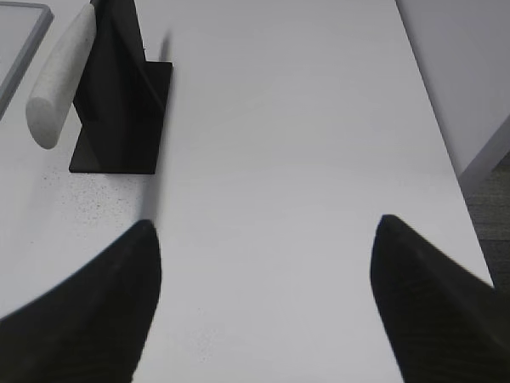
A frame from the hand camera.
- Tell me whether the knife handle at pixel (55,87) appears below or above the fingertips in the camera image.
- Above
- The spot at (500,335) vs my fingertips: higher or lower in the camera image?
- Lower
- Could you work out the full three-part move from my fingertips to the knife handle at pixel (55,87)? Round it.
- Left 13cm; up 1cm; forward 15cm
